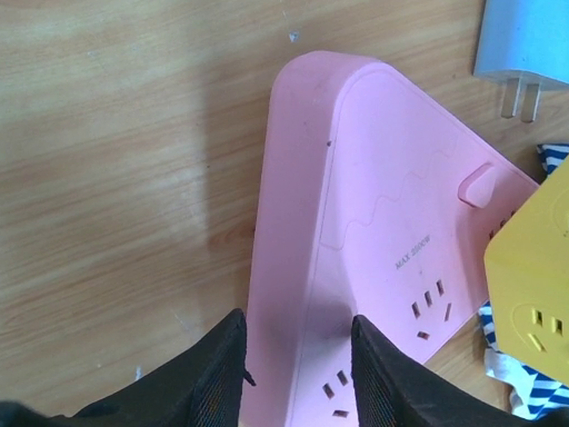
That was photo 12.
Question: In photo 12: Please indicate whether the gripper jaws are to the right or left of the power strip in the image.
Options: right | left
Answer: left

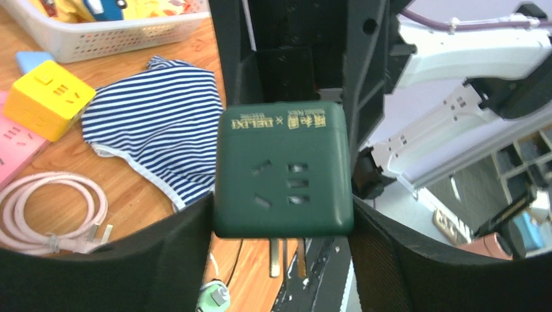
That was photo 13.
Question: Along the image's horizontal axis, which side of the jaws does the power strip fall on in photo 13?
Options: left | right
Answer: left

